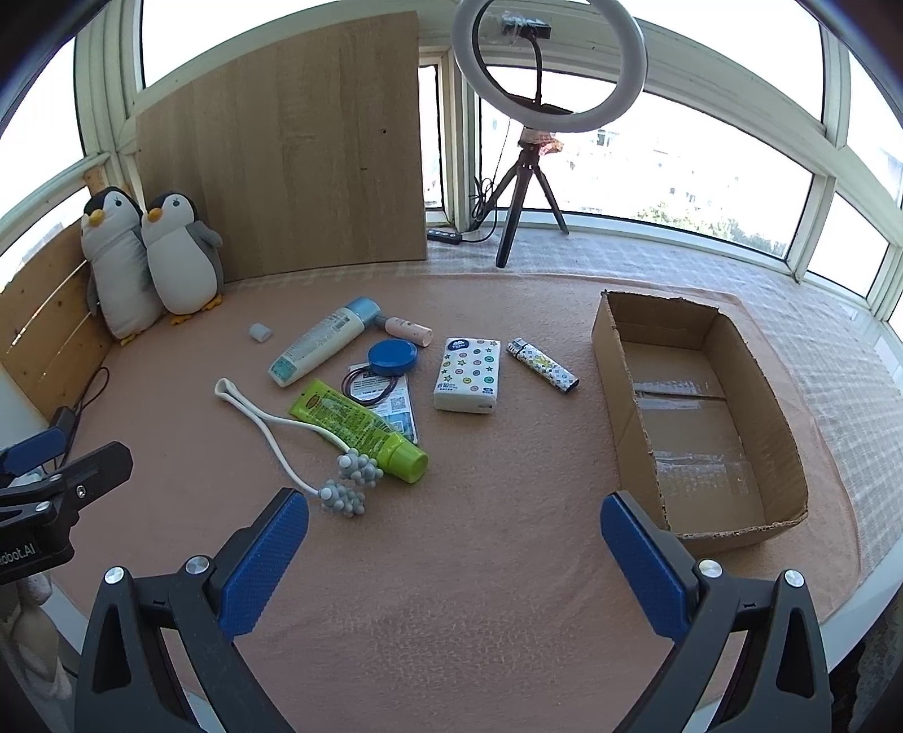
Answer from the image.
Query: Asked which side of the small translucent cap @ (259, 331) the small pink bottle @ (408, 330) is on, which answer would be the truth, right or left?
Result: right
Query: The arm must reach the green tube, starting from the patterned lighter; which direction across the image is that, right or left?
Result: left
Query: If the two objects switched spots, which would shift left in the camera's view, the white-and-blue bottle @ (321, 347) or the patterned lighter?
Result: the patterned lighter
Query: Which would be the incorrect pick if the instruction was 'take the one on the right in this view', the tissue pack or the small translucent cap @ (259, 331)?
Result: the small translucent cap
